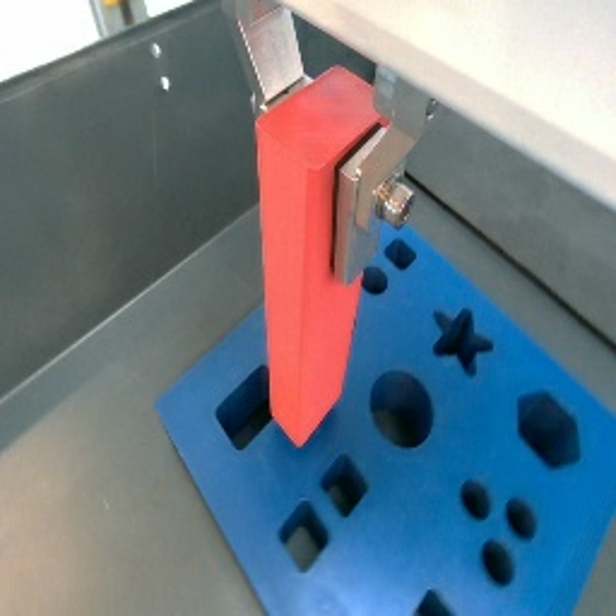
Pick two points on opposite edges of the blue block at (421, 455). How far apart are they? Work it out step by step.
Physical span ≈ 23.5 cm
Edges: (242, 566), (560, 371)
Span in the image = √((560 − 242)² + (566 − 371)²) = 373 px
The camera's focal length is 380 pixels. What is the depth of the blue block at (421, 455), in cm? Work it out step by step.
Distance = focal length × physical span / span in the image = 380 × 23.5 / 373 = 23.9 cm
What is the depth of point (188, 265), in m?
0.361
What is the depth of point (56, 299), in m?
0.298
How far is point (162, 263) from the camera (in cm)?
35.1
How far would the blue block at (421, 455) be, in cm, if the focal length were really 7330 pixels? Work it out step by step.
Distance = focal length × physical span / span in the image = 7330 × 23.5 / 373 = 461.8 cm
